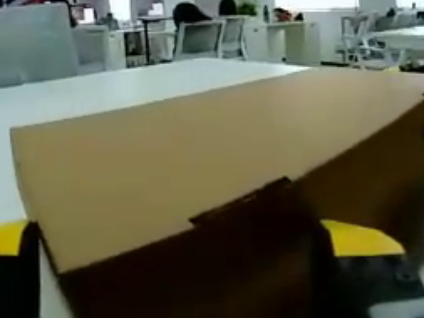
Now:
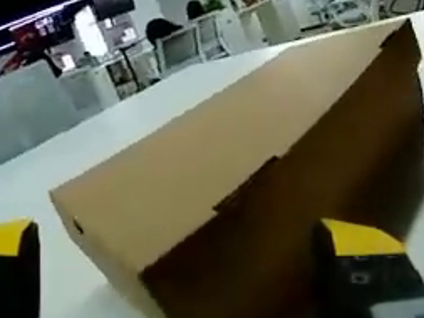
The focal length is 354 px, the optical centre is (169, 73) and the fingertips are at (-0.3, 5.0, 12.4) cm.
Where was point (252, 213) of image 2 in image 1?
[233, 237]
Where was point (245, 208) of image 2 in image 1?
[226, 231]
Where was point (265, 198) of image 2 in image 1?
[253, 226]
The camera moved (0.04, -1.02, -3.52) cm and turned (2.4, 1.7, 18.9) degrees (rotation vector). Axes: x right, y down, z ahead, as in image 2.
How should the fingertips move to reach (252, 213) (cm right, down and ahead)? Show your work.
Match in image 1: (233, 237)
Lens distortion: too large to triangulate
Estimated depth: about 14.0 cm
Right of the camera: about 3.5 cm
Down from the camera: about 6.0 cm
Offset = (right, down, depth) - fingertips = (3.5, 6.0, 14.0) - (-0.3, 5.0, 12.4) = (3.8, 1.0, 1.6) cm
Between the fingers? no
